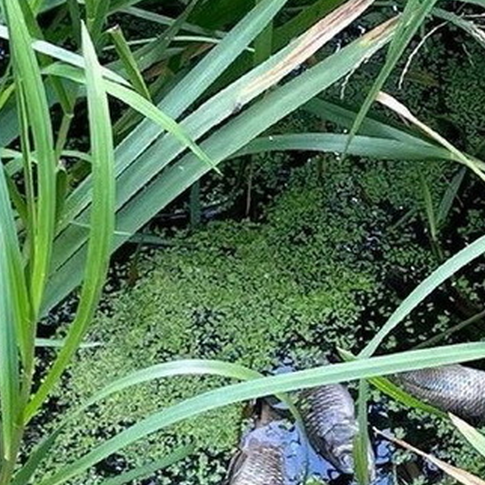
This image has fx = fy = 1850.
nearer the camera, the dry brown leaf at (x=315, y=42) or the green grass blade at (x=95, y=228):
the green grass blade
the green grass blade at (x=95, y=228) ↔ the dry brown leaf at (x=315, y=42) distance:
0.50 m
